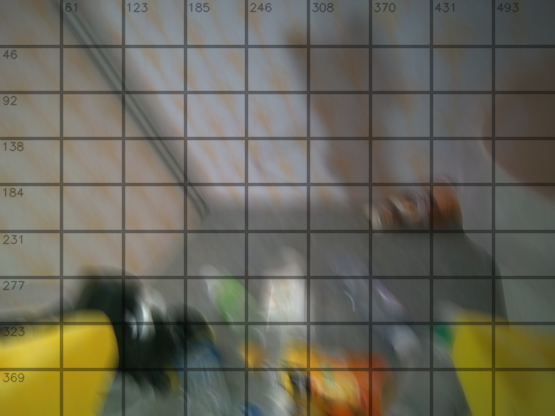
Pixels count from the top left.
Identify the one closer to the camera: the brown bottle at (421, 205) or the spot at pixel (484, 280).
the spot at pixel (484, 280)

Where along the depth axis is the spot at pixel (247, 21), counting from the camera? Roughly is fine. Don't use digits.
fifty-six centimetres

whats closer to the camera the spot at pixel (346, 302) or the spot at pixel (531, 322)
the spot at pixel (531, 322)

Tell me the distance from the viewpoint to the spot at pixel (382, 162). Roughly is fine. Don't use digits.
sixty-two centimetres

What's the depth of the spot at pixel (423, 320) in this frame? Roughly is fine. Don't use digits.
forty-six centimetres

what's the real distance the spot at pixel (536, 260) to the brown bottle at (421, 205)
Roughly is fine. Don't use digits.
thirty-nine centimetres

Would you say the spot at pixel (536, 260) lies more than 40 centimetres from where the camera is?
nope

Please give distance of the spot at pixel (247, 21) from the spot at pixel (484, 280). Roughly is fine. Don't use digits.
fifty-four centimetres

